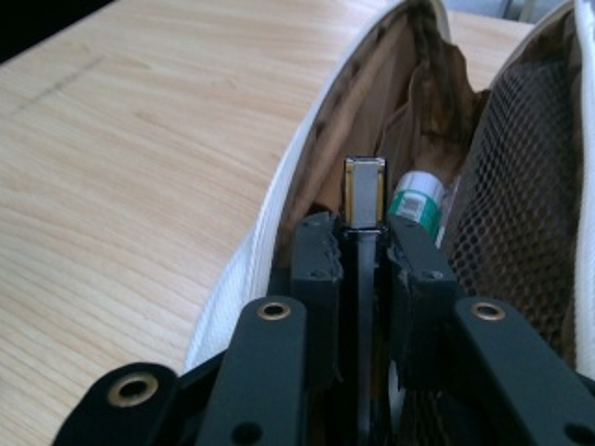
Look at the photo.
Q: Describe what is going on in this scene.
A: A dark gripper is reaching over an open fabric pouch with a white zipper edge and a brown lining, with a slim object upright between its jaws. A green and white tube lies inside the pouch. The pouch sits on a light wood-grain table.
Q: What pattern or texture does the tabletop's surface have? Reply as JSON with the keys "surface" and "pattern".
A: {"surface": "tabletop", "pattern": "wood grain"}
Q: How far is it from the point at (x=233, y=125) over to the point at (x=69, y=248) in meters? Just the number.
A: 0.129
Q: How far is the green-and-white tube seen at (x=417, y=203) away from the point at (x=196, y=292) in meters? Just the number.
A: 0.119
Q: What distance is the point at (x=69, y=248) from the camera at in meters? Just the number.
A: 0.231
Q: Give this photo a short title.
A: Gripper over an open pouch
